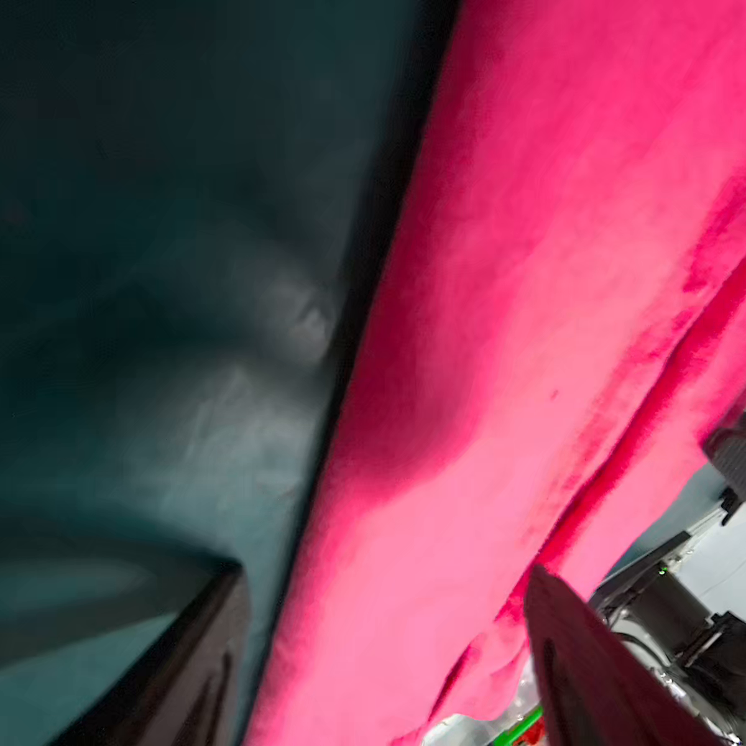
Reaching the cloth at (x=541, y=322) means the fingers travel 3.4 centimetres to the right, 5.3 centimetres up and 2.6 centimetres forward.
